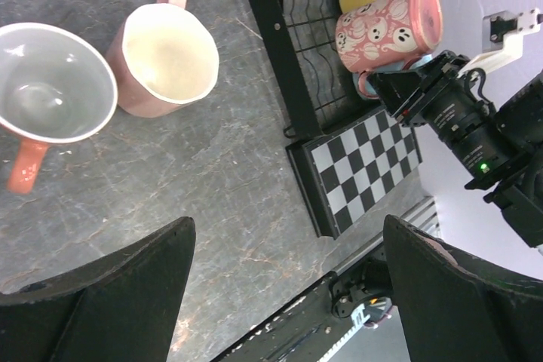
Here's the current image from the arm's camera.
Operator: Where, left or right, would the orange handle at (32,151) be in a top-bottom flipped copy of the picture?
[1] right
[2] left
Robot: [2]
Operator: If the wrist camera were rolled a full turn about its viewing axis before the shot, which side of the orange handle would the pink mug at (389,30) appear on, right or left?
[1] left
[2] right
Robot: [2]
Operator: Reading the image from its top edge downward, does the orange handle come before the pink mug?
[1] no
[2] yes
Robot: [1]
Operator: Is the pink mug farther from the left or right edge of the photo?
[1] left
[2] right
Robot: [1]
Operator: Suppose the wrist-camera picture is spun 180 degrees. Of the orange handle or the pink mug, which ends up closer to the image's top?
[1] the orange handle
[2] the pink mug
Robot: [1]
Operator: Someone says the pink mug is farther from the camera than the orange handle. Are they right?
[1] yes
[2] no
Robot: [1]
